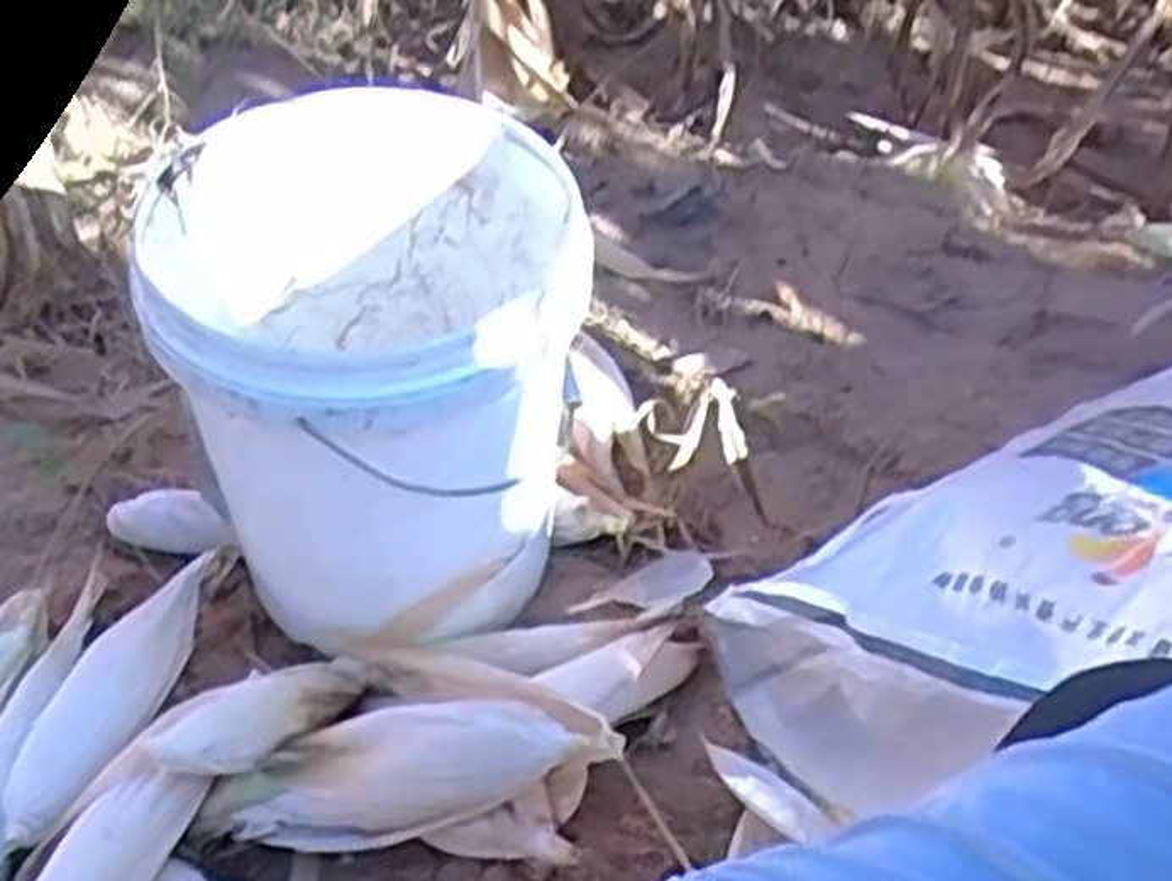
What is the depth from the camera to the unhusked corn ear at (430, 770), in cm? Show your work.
Edges: (190, 835), (619, 738)
Real size across the line of sight ≈ 29.4 cm
Apparent size = √((619 − 190)² + (835 − 738)²) = 440 px
Focal length ≈ 1210 px
Distance = focal length × real size / apparent size = 1210 × 29.4 / 440 = 80.8 cm
